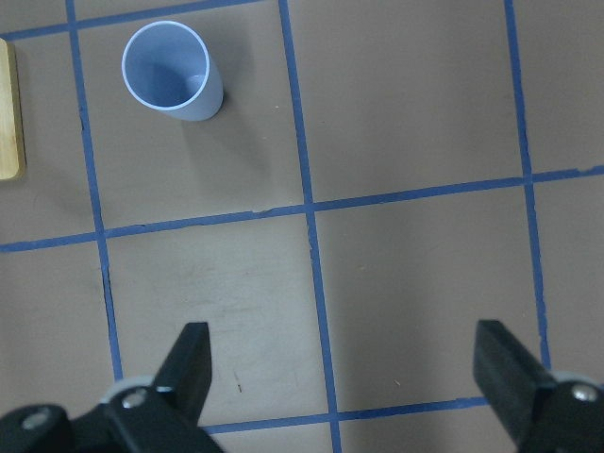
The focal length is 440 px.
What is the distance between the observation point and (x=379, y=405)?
1.611 ft

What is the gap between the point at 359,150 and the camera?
1.580 feet

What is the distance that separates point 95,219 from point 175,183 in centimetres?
9.9

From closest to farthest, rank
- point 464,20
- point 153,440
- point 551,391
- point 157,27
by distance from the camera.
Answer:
point 153,440 < point 551,391 < point 157,27 < point 464,20

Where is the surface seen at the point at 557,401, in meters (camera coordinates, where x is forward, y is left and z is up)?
(0.098, -0.055, -0.039)

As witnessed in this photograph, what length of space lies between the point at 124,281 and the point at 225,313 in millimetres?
120

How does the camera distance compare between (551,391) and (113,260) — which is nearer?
(551,391)

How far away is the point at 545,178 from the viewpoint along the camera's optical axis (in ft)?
1.55

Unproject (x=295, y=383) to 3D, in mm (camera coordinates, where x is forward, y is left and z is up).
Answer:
(494, 16, -178)

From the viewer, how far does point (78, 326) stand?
0.50 m

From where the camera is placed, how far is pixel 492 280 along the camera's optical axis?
1.576 feet

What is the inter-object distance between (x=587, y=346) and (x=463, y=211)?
20.0 centimetres

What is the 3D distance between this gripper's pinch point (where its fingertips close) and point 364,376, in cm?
35.9

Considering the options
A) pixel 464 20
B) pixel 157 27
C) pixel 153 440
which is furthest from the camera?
pixel 464 20

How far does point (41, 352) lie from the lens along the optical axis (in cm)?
50.5

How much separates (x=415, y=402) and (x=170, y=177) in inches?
14.55

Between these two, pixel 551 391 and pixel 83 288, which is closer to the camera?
pixel 551 391

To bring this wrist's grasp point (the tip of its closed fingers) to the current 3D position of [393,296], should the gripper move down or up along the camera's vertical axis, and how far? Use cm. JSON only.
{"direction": "down", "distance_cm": 4.0}

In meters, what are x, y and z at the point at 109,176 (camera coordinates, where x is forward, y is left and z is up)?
(0.495, 0.225, 0.055)

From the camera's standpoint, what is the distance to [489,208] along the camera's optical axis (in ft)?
1.57

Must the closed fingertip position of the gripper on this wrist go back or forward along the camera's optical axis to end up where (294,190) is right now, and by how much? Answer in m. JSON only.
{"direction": "forward", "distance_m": 0.327}

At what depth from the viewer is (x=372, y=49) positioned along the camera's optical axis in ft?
1.56

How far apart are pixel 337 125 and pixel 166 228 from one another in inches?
8.73

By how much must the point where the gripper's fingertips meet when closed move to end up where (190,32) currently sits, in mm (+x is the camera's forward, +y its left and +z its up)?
(224, 115, 206)

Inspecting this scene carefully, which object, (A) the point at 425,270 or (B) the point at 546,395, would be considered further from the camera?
(A) the point at 425,270

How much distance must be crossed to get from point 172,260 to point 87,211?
111 mm

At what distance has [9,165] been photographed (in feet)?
1.61
